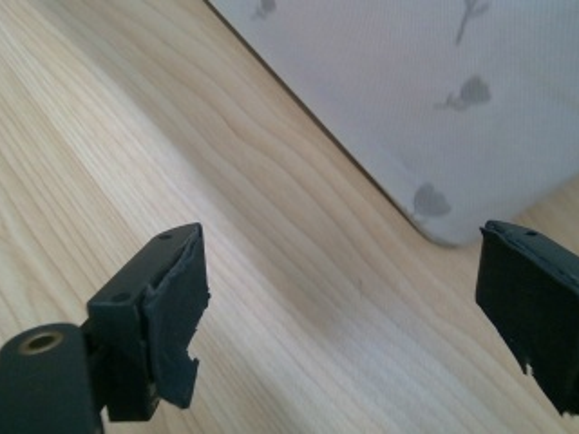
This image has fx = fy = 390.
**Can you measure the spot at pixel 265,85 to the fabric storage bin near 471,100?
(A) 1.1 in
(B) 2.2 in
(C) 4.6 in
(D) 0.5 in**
C

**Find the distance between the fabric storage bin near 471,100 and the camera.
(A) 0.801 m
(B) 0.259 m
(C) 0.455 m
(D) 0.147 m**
D

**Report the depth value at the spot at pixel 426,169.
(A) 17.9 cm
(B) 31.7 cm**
A

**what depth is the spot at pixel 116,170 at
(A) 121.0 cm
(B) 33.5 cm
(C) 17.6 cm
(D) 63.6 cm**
C

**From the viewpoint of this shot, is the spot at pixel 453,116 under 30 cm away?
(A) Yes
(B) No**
A

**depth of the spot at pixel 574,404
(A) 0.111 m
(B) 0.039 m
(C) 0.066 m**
C

